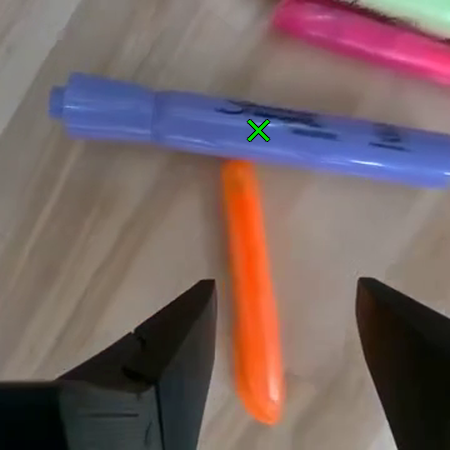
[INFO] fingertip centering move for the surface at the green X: left 0.9 centimeters; up 4.1 centimeters
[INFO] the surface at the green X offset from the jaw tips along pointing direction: 2.1 centimeters
